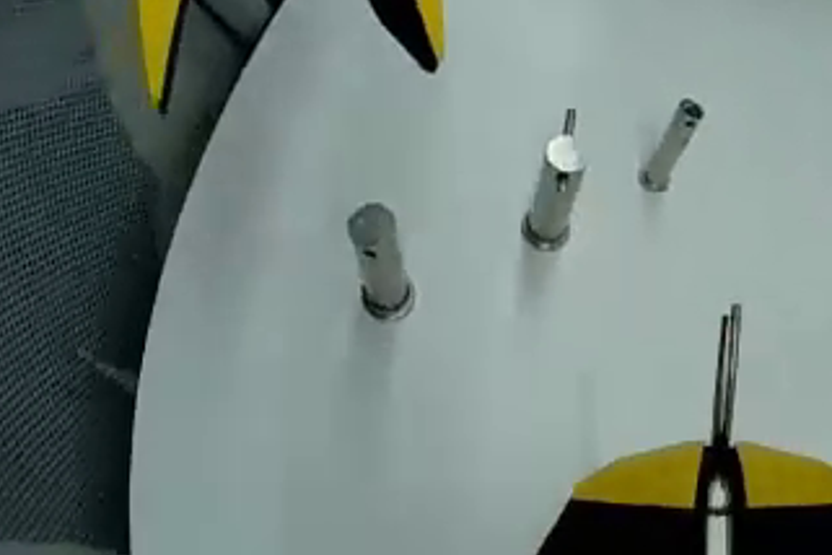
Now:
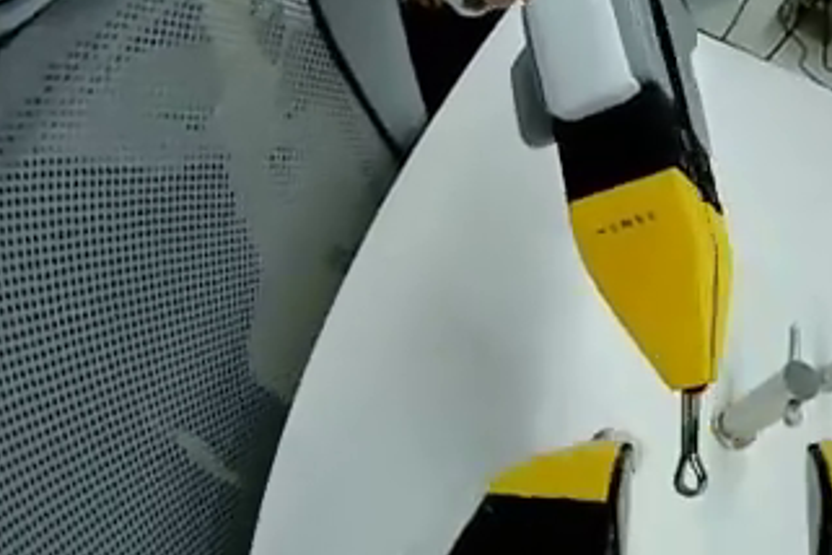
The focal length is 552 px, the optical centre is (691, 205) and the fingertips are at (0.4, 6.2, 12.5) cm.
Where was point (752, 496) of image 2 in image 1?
[567, 295]
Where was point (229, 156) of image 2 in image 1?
[107, 80]
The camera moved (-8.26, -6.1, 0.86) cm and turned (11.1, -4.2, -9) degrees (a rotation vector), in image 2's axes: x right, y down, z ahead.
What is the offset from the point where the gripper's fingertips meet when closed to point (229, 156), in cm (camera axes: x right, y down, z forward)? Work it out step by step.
Match in image 1: (107, 80)
Lens distortion: too large to triangulate
Estimated depth ≈ 18.0 cm
Right of the camera ≈ -20.6 cm
Down from the camera ≈ -2.2 cm
Offset = (right, down, depth) - fingertips = (-20.6, -2.2, 18.0) - (0.4, 6.2, 12.5) = (-21.0, -8.4, 5.5) cm
Between the fingers? no
